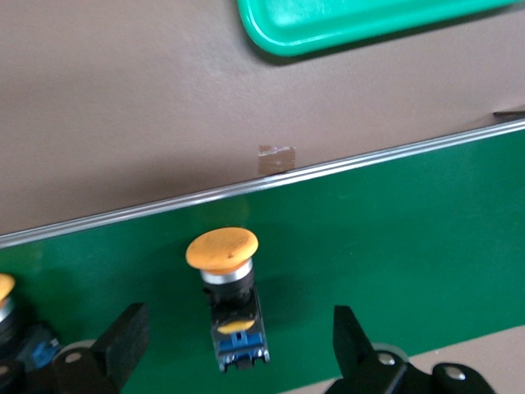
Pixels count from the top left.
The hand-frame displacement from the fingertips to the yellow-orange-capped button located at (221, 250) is 12mm to the left, 30mm up and 13mm forward.
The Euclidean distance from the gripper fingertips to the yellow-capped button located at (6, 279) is 135mm.
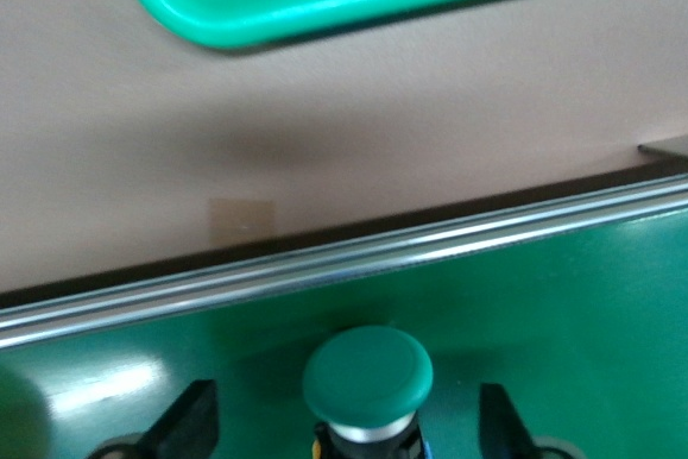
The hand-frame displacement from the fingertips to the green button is 6mm to the right, 14mm up and 13mm back.
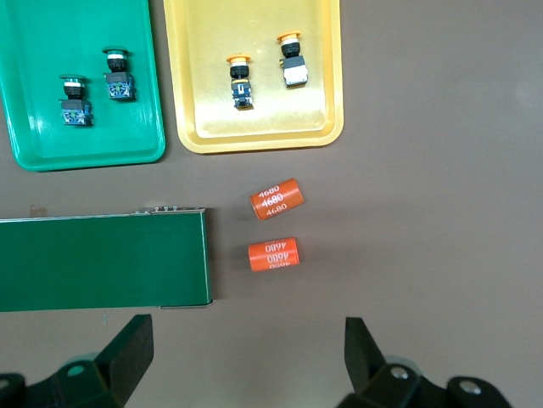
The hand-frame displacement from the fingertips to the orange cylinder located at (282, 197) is 29mm to the right, 28mm up and 391mm forward.
